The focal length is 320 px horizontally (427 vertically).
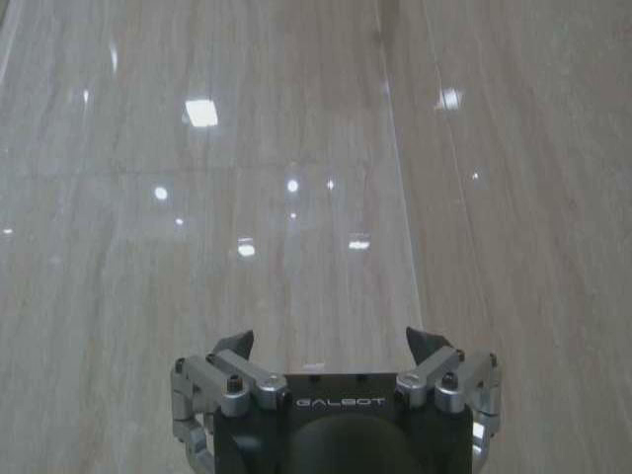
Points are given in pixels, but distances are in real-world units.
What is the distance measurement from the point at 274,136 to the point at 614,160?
67.6 centimetres

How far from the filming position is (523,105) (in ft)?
1.188

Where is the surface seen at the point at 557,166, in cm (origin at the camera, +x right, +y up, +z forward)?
(24.1, 5.8, 31.8)

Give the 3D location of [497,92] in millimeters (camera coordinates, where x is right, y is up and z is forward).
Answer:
(231, 146, 410)

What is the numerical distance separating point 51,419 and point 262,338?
43.9cm

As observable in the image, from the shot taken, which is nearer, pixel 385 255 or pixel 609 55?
pixel 609 55

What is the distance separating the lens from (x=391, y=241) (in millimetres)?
761

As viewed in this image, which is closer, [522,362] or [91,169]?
[522,362]

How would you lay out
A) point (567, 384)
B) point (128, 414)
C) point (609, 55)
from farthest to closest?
point (128, 414) > point (567, 384) > point (609, 55)

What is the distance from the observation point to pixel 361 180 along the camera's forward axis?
796 millimetres

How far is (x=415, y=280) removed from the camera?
731mm

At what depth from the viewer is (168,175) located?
2.540 feet

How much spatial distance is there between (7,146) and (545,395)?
1.140m

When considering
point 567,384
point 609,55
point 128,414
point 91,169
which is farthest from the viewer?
point 91,169

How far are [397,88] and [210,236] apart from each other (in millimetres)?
534

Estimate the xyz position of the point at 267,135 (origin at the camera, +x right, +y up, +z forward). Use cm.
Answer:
(-13.2, 20.4, 81.3)

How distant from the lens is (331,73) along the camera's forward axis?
868 millimetres

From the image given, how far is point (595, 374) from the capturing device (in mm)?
282

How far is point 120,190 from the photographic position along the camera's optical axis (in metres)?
0.761

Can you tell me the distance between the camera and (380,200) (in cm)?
78.6

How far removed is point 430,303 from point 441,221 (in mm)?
139

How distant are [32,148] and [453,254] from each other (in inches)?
38.70
